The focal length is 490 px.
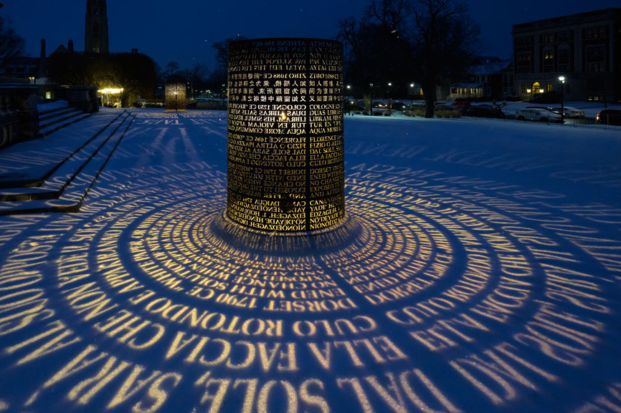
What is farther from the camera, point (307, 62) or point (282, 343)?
point (307, 62)

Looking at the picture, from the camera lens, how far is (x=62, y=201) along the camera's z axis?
8.21 metres

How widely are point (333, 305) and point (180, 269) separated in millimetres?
1957

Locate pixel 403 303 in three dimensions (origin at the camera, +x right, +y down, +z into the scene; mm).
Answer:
(915, 967, 4920)

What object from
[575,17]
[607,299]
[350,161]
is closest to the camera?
[607,299]

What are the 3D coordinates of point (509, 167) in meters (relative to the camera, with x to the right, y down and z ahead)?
(4.93, -0.96, 12.65)

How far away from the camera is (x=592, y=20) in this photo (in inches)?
2697

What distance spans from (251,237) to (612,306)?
415 centimetres

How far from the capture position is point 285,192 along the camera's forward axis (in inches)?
264

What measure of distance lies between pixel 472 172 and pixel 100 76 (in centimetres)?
5945

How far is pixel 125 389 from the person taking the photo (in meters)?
3.32

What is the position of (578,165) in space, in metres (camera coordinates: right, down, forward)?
(6.53, -0.99, 12.56)

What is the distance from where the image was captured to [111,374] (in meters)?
3.50

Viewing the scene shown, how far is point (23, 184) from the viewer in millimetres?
8518

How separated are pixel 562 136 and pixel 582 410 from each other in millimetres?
17729

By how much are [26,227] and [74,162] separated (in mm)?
4860

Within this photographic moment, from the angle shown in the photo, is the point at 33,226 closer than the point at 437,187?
Yes

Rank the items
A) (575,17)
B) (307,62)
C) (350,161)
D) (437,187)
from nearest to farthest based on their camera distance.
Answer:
(307,62), (437,187), (350,161), (575,17)

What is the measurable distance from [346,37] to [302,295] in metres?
51.4

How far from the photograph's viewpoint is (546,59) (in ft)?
243

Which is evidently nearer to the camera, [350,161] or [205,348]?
[205,348]

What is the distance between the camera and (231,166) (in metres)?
7.08

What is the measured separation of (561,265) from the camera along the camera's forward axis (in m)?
5.99
